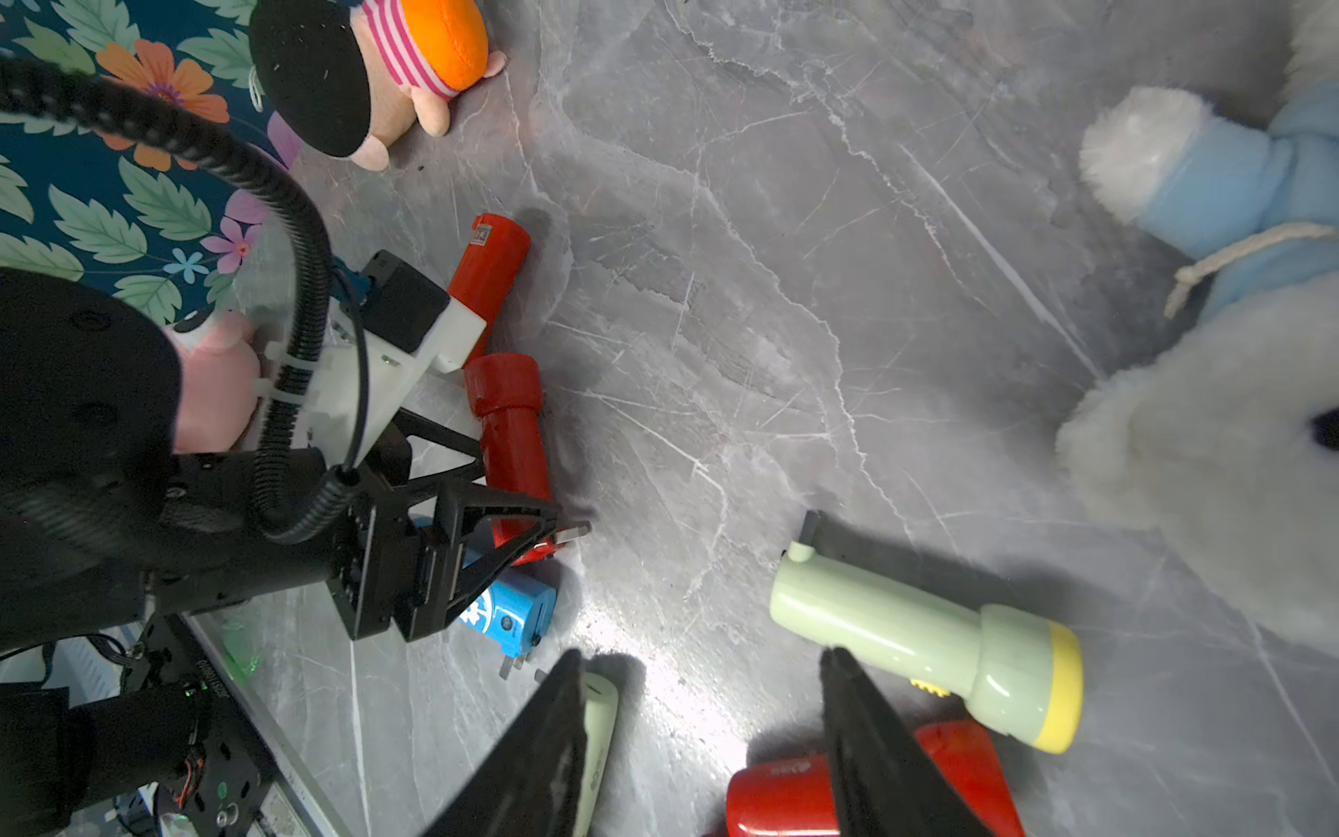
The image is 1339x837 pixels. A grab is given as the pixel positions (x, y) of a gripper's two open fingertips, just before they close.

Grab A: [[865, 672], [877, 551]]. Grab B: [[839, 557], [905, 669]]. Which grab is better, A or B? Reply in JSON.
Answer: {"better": "A", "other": "too_narrow"}

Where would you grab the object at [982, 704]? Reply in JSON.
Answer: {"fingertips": [[890, 693], [914, 558]]}

